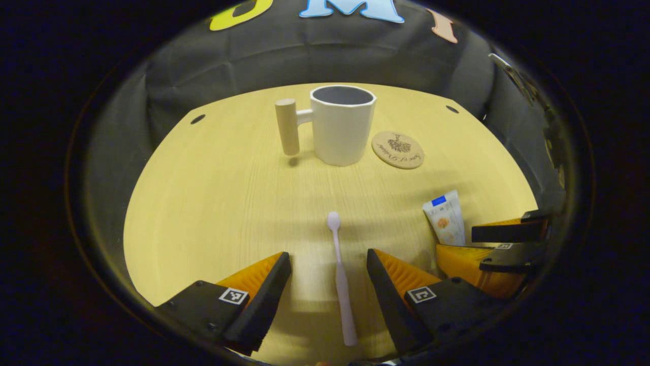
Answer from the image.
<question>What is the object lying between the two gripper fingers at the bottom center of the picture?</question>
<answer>It is a toothbrush.</answer>
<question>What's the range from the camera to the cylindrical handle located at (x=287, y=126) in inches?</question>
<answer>6.9 inches</answer>
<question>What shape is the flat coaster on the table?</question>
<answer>Round, like a disc</answer>
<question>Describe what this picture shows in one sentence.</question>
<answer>A fisheye view shows gripper fingers over a light wooden table holding a white mug, a coaster, a toothbrush and a small tube, with colorful letters on a dark backdrop behind.</answer>
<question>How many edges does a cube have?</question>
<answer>A cube has twelve edges.</answer>
